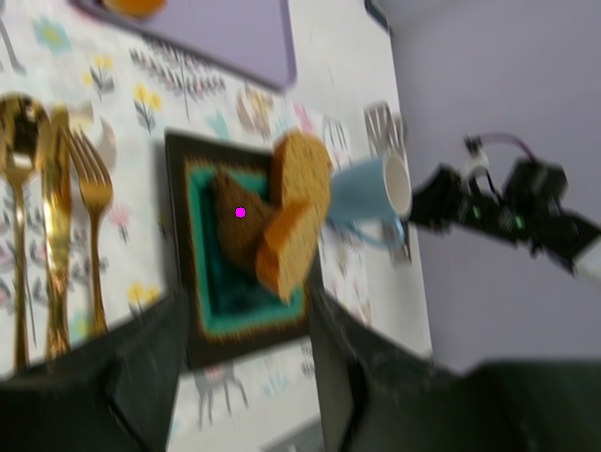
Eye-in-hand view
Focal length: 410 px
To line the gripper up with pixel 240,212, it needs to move 0.016m left.
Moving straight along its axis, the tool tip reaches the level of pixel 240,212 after 0.179m.
